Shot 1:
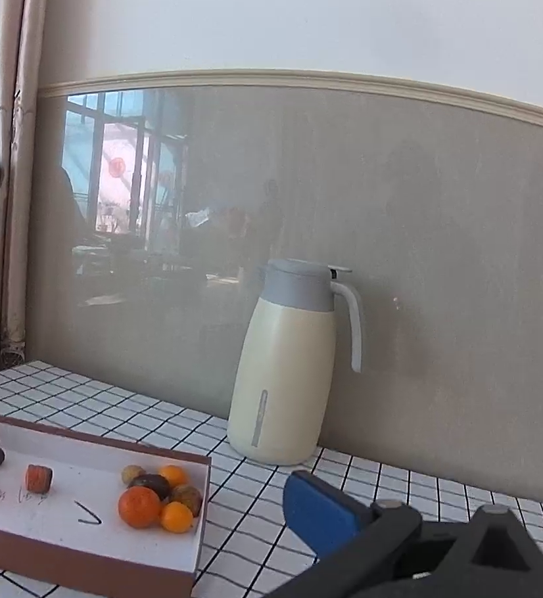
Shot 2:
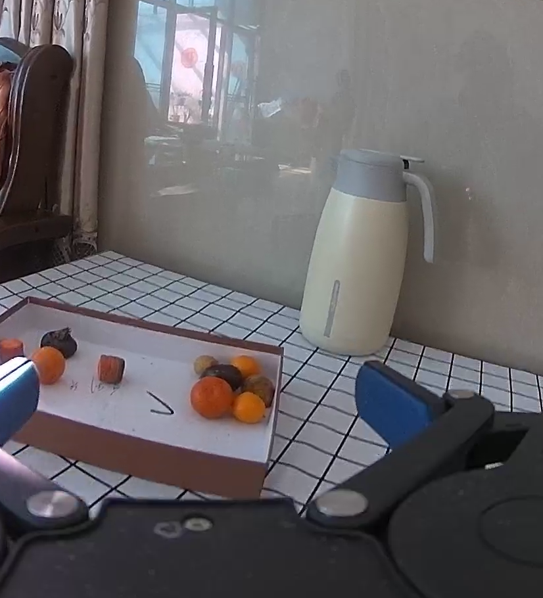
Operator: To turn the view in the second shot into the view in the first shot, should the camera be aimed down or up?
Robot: up
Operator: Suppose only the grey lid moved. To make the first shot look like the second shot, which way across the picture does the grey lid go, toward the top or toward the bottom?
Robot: toward the top
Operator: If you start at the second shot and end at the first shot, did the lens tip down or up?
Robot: up
